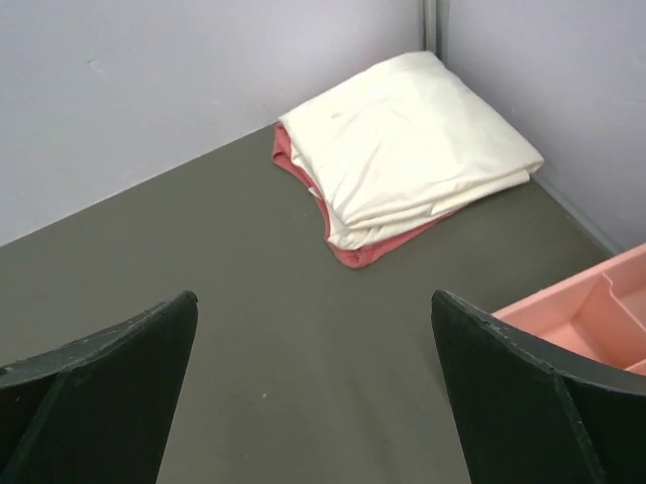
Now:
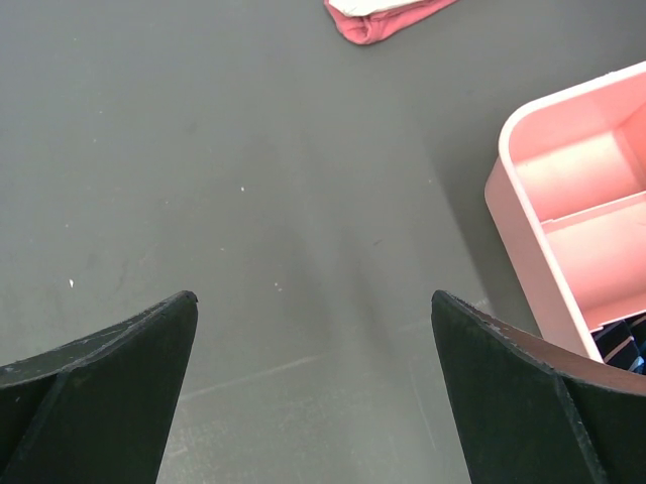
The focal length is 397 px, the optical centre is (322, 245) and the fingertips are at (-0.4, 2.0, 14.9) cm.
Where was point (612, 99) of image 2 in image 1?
[563, 299]
